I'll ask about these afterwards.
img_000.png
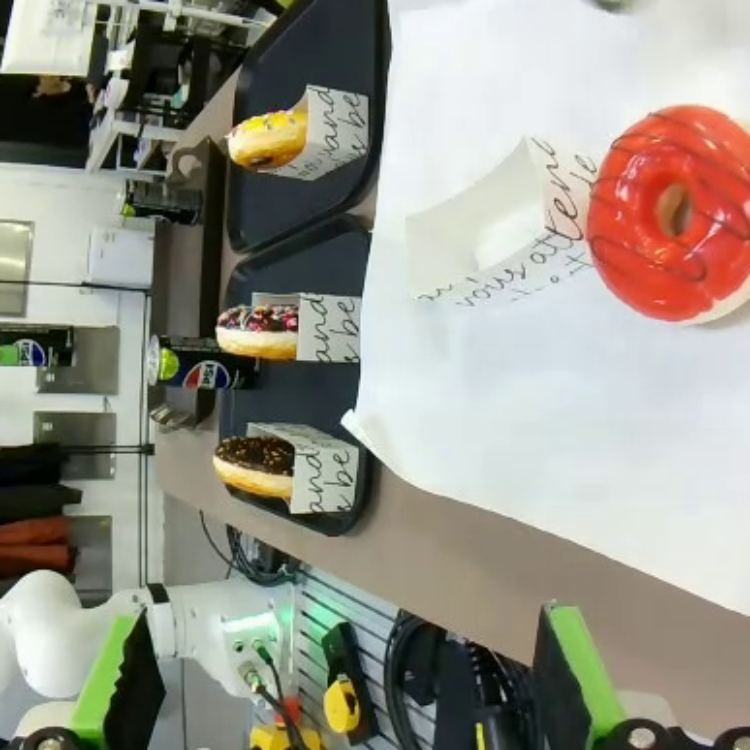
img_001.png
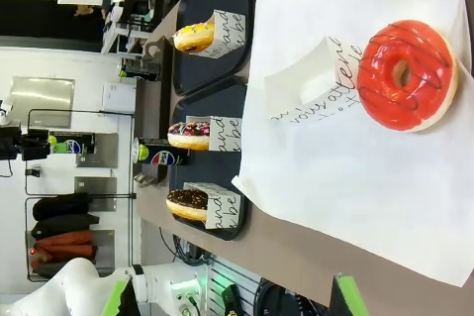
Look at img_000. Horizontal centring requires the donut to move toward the left.
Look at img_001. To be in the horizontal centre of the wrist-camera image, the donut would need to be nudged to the left.
